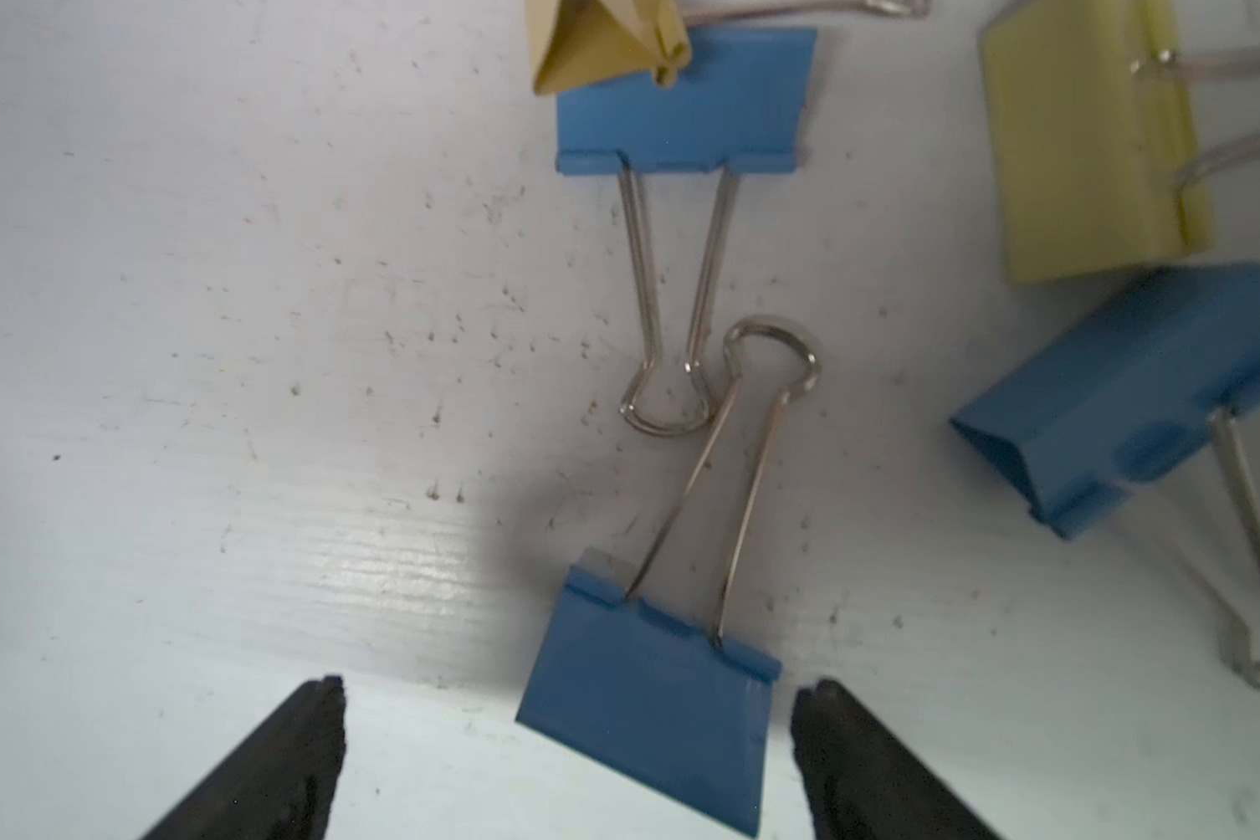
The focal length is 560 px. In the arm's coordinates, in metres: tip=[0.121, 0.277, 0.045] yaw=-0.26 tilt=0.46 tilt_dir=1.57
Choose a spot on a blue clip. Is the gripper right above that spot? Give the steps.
Blue clip: at (1094, 418)
Spot straight below the gripper: (583, 638)
Error right in the picture ≈ 0.097 m
Error up in the picture ≈ 0.045 m
Picture right, in the arm's axes = (cos(yaw), sin(yaw)) = (cos(-0.26), sin(-0.26)) = (0.966, -0.257)
Picture up, in the arm's axes = (-sin(yaw), cos(yaw)) = (0.257, 0.966)
Move = error right × picture right + error up × picture up = 0.097 × (0.966, -0.257) + 0.045 × (0.257, 0.966) = (0.105, 0.019) m
New position = tip + move = (0.121, 0.277) + (0.105, 0.019) = (0.226, 0.296) m
Length of the move = √(0.105² + 0.019²) = 0.107 m
Lined up (within 0.02 m)? 0.107 ≥ 0.02, so no
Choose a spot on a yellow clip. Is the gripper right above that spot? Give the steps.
Yellow clip: at (598, 0)
Spot straight below the gripper: (583, 638)
Error right in the picture ≈ 0.004 m
Error up in the picture ≈ 0.110 m
Picture right, in the arm's axes = (cos(yaw), sin(yaw)) = (cos(-0.26), sin(-0.26)) = (0.966, -0.257)
Picture up, in the arm's axes = (-sin(yaw), cos(yaw)) = (0.257, 0.966)
Move = error right × picture right + error up × picture up = 0.004 × (0.966, -0.257) + 0.110 × (0.257, 0.966) = (0.032, 0.105) m
New position = tip + move = (0.121, 0.277) + (0.032, 0.105) = (0.153, 0.382) m
Length of the move = √(0.032² + 0.105²) = 0.110 m
Lined up (within 0.02 m)? 0.110 ≥ 0.02, so no
